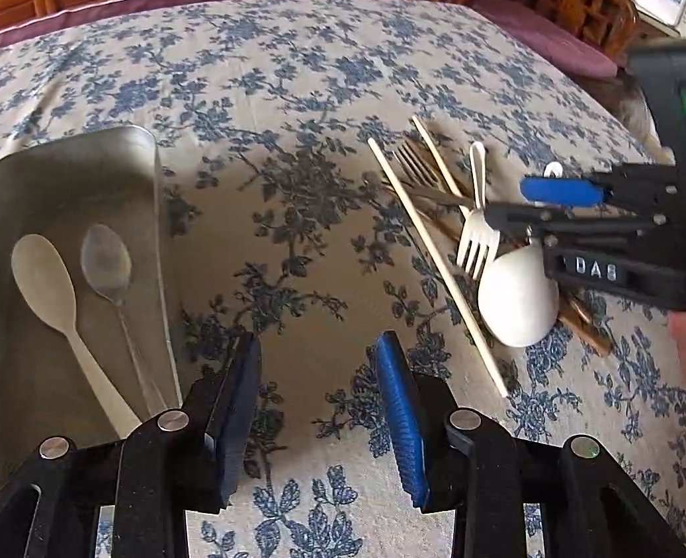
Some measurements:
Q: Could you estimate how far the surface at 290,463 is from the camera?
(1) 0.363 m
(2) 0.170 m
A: 2
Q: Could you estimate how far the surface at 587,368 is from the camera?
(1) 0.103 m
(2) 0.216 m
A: 2
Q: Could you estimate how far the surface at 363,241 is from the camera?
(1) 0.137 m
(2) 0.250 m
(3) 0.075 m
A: 2
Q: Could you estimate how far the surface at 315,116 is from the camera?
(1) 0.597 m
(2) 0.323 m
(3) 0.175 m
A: 2
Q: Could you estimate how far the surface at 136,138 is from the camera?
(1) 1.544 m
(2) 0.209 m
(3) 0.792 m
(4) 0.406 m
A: 2
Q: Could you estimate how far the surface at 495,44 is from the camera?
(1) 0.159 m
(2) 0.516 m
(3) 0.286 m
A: 2
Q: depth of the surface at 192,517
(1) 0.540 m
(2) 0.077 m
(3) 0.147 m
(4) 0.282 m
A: 3
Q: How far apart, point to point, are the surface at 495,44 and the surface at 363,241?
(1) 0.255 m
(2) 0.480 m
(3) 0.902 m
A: 2
